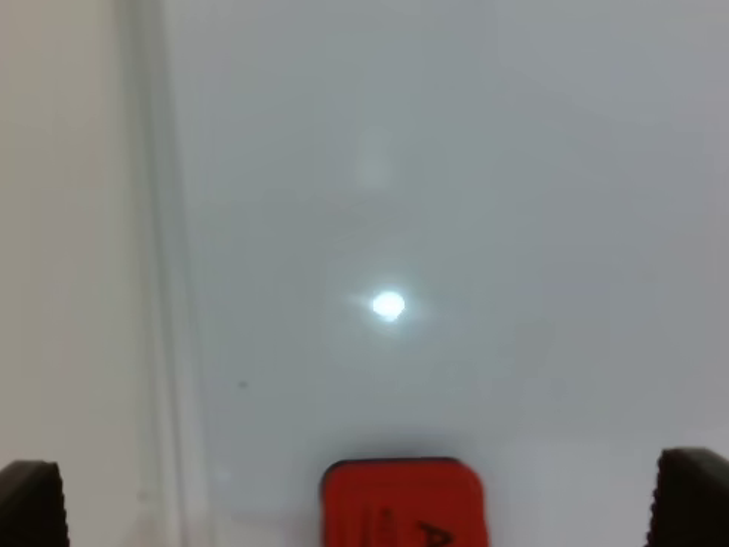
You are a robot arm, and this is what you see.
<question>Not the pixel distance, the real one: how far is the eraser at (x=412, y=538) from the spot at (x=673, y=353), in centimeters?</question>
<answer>11 cm.</answer>
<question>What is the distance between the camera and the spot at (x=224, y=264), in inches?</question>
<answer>12 in.</answer>
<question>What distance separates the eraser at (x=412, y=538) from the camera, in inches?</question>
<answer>12 in.</answer>
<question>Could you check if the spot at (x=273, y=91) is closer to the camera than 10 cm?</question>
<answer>No.</answer>
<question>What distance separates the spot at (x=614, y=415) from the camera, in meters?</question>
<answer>0.31 m.</answer>
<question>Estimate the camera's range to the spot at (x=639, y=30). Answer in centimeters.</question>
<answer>33 cm.</answer>
